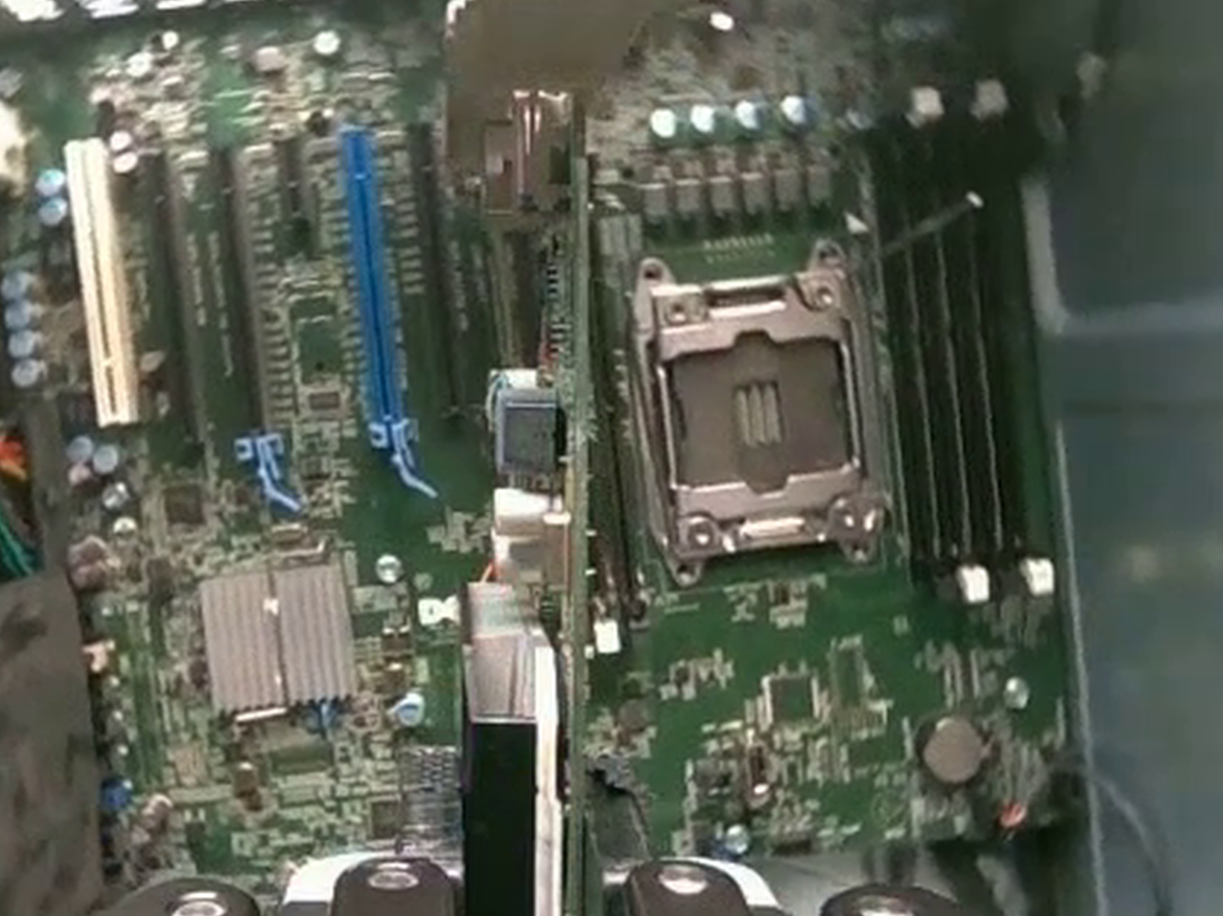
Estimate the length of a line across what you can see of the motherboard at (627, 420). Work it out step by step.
Actual size ≈ 30.3 cm
Edge pixels: (70, 478), (1033, 378)
Apparent size = sqrt((1033 - 70)^2 + (478 - 378)^2) = 968 px
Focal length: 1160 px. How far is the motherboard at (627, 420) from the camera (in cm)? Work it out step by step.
Distance from the camera = focal length * actual size / apparent size = 1160 * 30.3 / 968 = 36.3 cm
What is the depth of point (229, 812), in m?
0.364
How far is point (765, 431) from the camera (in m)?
0.363
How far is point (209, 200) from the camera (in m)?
0.359
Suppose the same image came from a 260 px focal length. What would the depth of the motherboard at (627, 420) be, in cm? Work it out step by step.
Distance from the camera = focal length * actual size / apparent size = 260 * 30.3 / 968 = 8.1 cm
